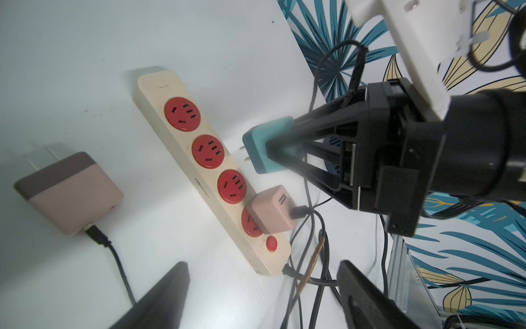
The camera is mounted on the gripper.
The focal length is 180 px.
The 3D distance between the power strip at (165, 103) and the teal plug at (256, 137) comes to 4.1 in.
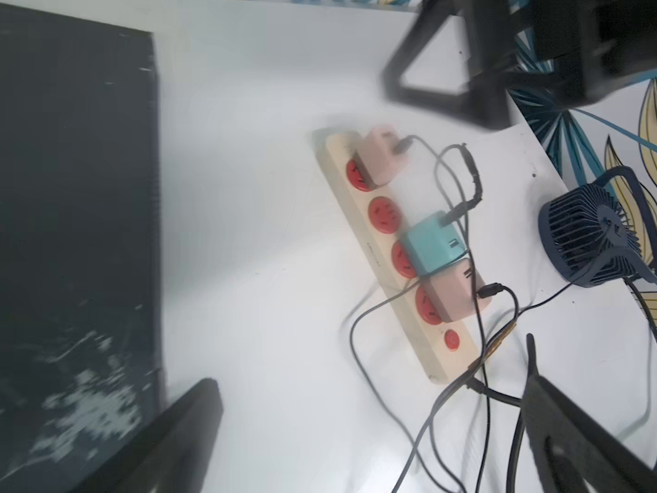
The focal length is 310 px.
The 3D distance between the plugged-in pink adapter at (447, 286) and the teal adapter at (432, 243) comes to 1.4 in.
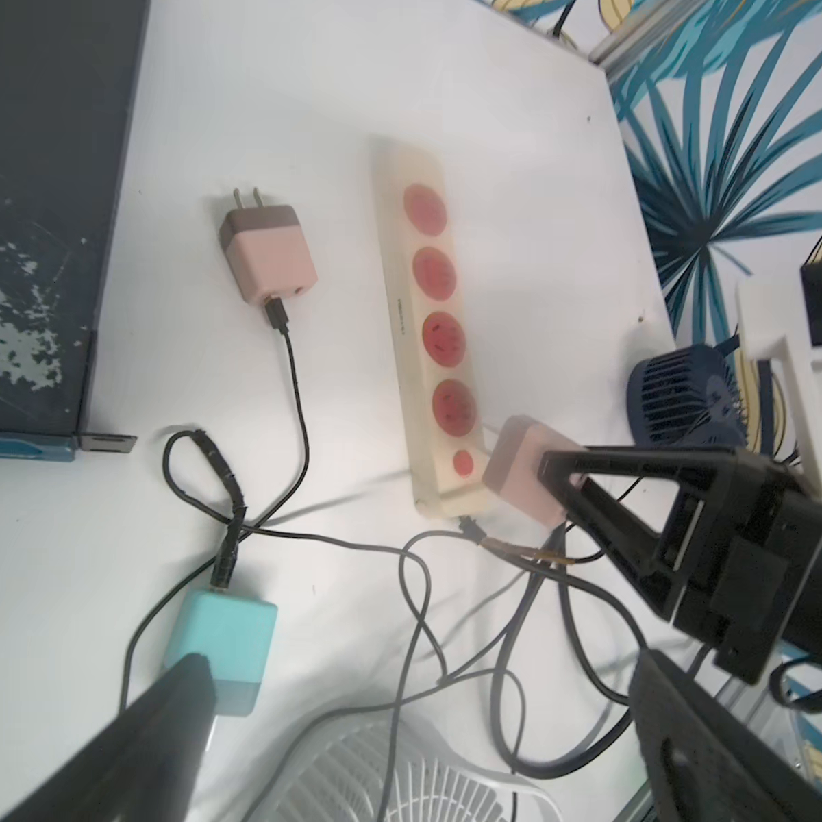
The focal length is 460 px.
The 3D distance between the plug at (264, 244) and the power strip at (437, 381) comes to 5.1 in.
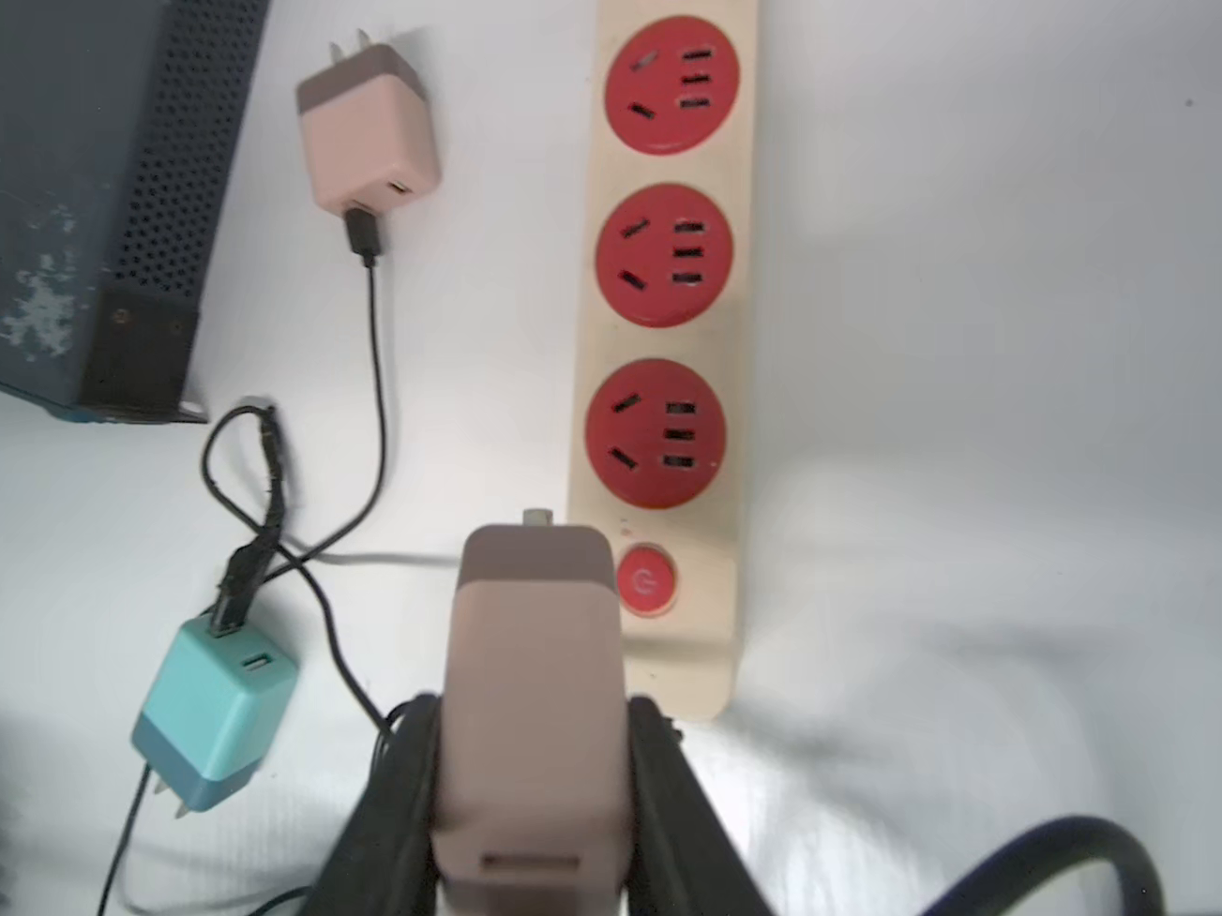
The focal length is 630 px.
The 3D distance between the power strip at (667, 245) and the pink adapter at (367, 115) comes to 4.5 in.
